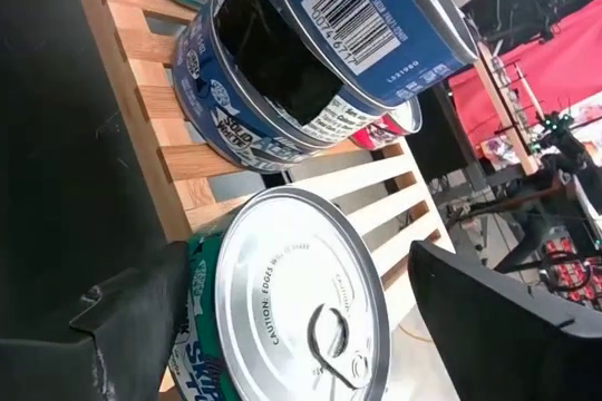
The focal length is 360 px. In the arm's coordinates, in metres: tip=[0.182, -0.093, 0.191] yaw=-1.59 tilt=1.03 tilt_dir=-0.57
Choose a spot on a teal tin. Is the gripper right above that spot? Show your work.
Teal tin: pixel (287, 301)
Going straight down, the gripper lands at: (270, 269)
Gap right in the picture ≈ 0.007 m
Gap up in the picture ≈ -0.010 m
Picture right, in the arm's axes = (cos(yaw), sin(yaw)) = (cos(-1.59), sin(-1.59)) = (-0.019, -1.000)
Picture up, in the arm's axes = (-sin(yaw), cos(yaw)) = (1.000, -0.019)
Move = gap right × picture right + gap up × picture up = 0.007 × (-0.019, -1.000) + (-0.010) × (1.000, -0.019) = (-0.010, -0.007) m
New position = tip + move = (0.182, -0.093) + (-0.010, -0.007) = (0.172, -0.100) m
Distance to move = √((-0.010)² + (-0.007)²) = 0.012 m
Lined up (within 0.02 m)? 0.012 < 0.02, so yes
